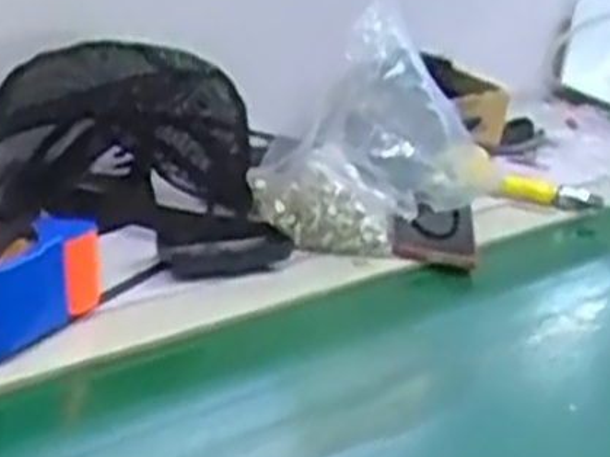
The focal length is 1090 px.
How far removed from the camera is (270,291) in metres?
0.909

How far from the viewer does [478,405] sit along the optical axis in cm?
104.5

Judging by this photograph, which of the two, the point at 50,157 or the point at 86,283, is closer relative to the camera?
the point at 86,283

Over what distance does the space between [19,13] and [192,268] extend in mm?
836

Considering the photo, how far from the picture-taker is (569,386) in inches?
40.43

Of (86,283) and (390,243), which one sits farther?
(390,243)

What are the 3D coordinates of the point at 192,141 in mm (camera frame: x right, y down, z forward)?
(-104, -80, 1013)

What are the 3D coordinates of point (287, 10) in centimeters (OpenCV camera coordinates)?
(-2.1, -26.2, 131.5)

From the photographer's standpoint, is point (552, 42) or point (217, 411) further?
point (552, 42)

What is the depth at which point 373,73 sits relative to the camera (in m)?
0.929

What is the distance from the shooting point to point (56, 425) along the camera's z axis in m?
0.761

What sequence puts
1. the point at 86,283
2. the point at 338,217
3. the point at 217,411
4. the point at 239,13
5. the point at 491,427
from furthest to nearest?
the point at 239,13
the point at 491,427
the point at 338,217
the point at 217,411
the point at 86,283

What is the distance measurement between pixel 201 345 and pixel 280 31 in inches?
23.13

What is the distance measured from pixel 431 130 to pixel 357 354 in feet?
0.660

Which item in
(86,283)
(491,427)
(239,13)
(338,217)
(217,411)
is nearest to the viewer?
(86,283)

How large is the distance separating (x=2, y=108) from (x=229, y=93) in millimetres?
202

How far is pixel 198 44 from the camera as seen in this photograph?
1419mm

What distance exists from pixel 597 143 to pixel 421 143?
0.559 m

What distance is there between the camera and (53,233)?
0.762 m

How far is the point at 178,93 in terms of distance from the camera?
1000 mm

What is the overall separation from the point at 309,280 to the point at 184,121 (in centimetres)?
19.8

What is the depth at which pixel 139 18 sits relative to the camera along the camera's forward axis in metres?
1.471

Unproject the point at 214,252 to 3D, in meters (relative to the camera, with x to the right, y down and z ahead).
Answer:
(-0.072, 0.019, 0.867)
